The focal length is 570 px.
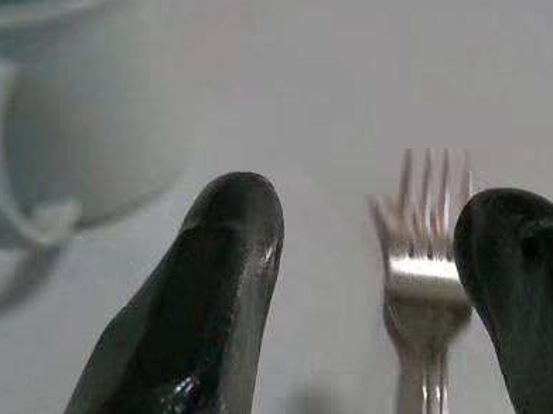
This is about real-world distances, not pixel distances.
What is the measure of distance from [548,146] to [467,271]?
13.2cm

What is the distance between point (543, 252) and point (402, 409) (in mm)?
83

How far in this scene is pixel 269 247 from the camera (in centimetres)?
8.3

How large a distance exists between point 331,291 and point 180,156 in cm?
7.5

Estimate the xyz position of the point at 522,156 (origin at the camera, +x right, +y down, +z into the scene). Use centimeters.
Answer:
(9.0, -1.9, 20.2)

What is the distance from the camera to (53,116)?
0.515 ft

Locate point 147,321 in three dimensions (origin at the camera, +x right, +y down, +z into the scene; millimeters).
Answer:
(-14, 12, 66)

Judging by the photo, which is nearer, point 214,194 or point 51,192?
point 214,194

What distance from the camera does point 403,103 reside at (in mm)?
227

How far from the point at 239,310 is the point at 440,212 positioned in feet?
0.43

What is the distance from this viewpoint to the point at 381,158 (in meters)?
0.20

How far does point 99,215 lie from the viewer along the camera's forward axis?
0.624 feet

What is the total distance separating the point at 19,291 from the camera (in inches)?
6.88

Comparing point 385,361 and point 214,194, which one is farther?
point 385,361

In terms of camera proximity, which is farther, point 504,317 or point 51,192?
point 51,192

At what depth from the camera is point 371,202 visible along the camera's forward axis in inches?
7.48

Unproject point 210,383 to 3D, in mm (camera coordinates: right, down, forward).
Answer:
(-7, 18, 61)

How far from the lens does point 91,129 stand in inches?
6.57

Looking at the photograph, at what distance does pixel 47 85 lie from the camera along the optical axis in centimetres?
15.1

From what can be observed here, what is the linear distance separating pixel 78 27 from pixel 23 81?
0.02 meters

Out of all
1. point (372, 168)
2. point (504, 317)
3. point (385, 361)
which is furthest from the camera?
point (372, 168)

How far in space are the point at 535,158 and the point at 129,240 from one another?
0.14 m

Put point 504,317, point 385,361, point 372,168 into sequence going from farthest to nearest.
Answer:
point 372,168
point 385,361
point 504,317
